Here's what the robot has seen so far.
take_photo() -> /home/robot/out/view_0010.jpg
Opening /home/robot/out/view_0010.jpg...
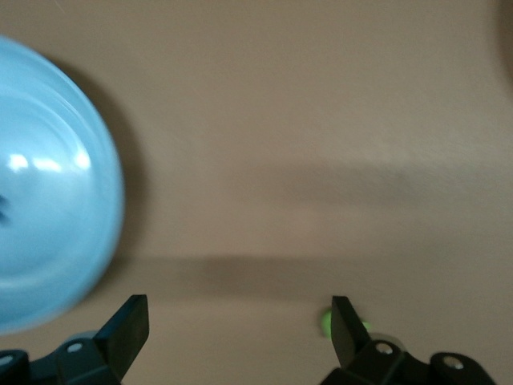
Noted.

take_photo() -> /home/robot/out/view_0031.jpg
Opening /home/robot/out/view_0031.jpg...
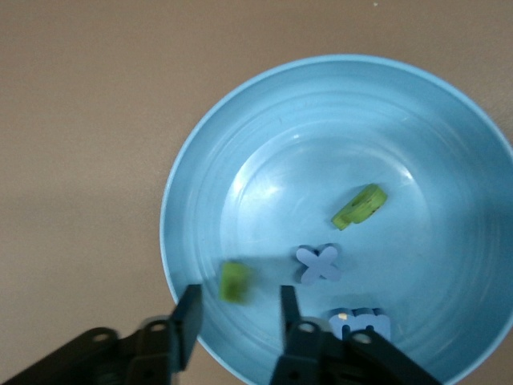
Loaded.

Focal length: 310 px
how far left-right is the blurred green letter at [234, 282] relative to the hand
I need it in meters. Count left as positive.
+0.005
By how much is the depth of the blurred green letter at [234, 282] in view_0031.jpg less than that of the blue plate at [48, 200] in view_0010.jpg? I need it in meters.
0.031
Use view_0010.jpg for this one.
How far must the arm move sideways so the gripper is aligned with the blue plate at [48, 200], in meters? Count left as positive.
+0.144
